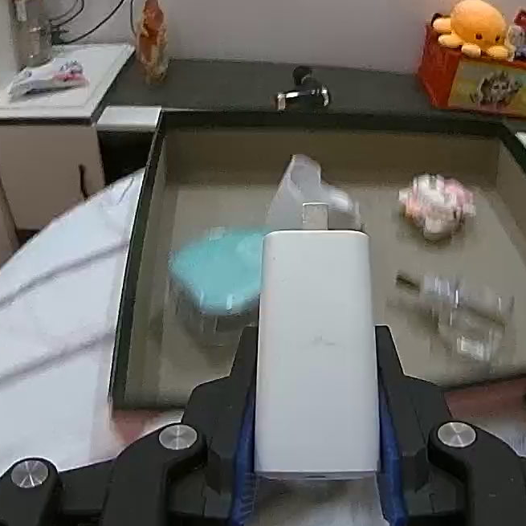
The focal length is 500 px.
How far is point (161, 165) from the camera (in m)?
0.341
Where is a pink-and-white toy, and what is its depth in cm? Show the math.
Location: (436, 201)
Edge pixels: (413, 181), (462, 230)
Apparent span = sqrt((462 - 413)^2 + (230 - 181)^2) = 69 px
Physical span: about 5.1 cm
Distance = focal length * physical span / apparent span = 500 * 5.1 / 69 = 37.0 cm
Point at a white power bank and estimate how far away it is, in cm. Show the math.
Location: (316, 352)
Edge pixels: (258, 340), (375, 340)
Apparent span = 375 - 258 = 117 px
Physical span: about 2.3 cm
Distance = focal length * physical span / apparent span = 500 * 2.3 / 117 = 9.8 cm
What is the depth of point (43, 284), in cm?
28.1
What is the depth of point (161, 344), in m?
0.259
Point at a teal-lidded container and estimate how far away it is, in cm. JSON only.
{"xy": [214, 275], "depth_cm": 26.0}
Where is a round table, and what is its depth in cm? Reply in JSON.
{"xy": [17, 352], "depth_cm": 24.0}
